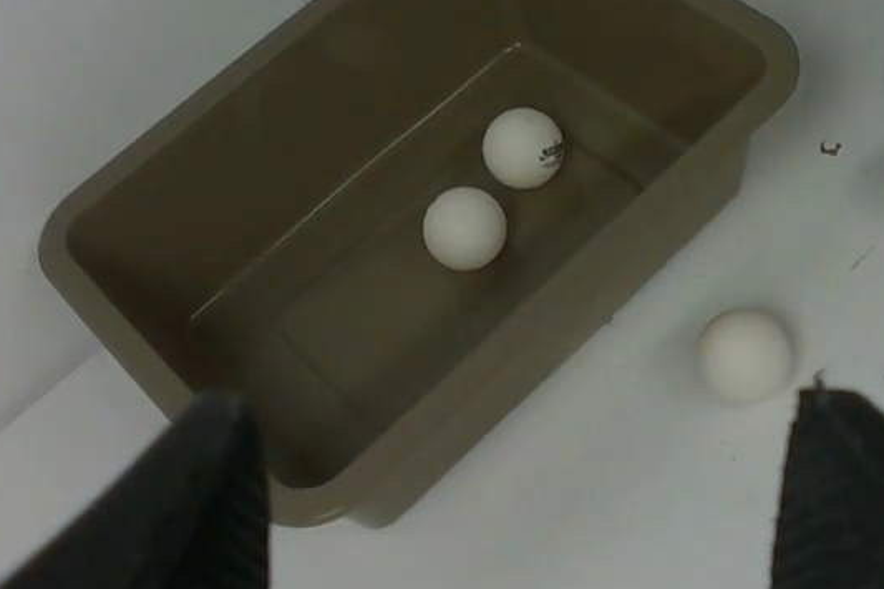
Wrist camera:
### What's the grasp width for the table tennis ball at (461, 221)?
About 39 mm.

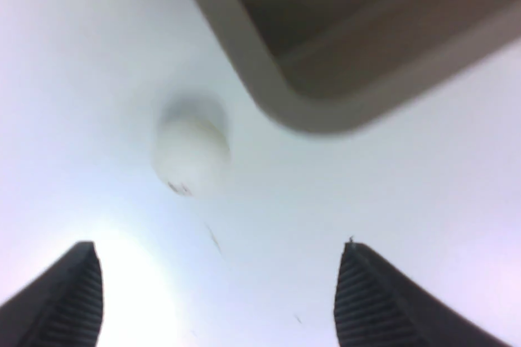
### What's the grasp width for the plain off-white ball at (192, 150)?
About 43 mm.

